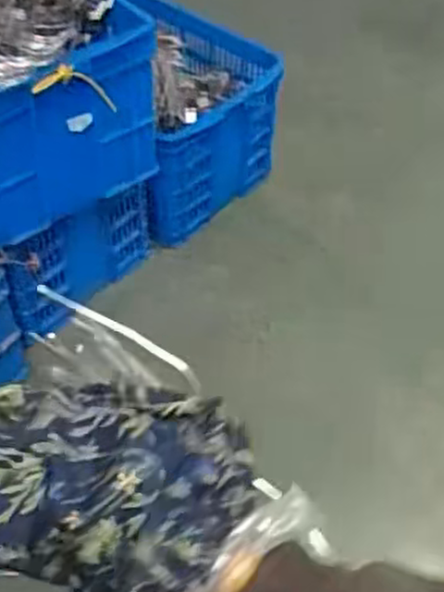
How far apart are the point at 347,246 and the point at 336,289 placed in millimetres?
143

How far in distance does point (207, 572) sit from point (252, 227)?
69.37 inches

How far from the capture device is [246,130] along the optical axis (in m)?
1.77

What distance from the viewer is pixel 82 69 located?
122.3 centimetres

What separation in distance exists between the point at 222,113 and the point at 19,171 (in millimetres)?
559

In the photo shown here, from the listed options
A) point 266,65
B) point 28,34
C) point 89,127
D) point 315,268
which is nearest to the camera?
point 28,34

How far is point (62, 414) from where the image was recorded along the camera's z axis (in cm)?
37.6

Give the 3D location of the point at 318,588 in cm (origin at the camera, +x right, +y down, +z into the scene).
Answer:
(3.9, 12.0, 30.4)

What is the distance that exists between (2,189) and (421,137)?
1276 millimetres

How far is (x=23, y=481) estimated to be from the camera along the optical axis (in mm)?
345

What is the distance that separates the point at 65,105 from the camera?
1237mm

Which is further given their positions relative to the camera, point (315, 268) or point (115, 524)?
point (315, 268)

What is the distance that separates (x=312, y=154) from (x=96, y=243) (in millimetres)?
863

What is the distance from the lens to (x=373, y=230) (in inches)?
80.31

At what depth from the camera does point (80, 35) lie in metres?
1.22

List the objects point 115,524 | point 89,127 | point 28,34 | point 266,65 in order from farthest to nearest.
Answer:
point 266,65, point 89,127, point 28,34, point 115,524

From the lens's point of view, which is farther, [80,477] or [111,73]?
[111,73]

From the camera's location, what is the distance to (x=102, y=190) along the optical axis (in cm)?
143.1

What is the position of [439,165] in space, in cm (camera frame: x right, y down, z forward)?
(59.0, -35.6, 205.6)

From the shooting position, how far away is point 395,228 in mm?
2035

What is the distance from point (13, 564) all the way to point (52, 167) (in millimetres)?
1057

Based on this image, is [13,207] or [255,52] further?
[255,52]

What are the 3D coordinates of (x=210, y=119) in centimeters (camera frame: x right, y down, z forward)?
(-2.6, -38.4, 162.5)
